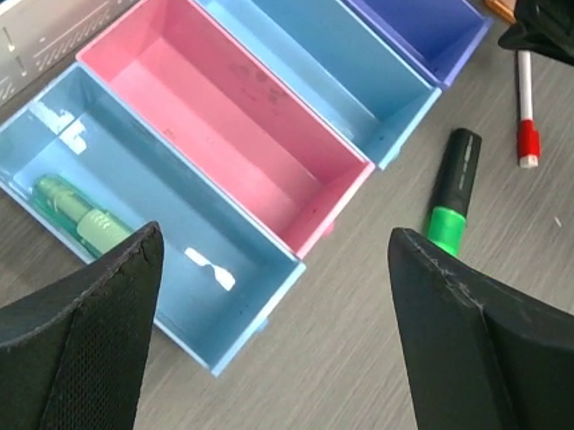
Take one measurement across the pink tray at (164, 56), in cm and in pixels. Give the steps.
Physical size ≈ 16.7 cm
Opposite edges: (120, 17), (336, 213)
Size in the image = sqrt((336 - 120)^2 + (213 - 17)^2) = 292 px
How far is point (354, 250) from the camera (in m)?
0.38
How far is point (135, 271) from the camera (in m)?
0.12
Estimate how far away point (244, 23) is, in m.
0.39
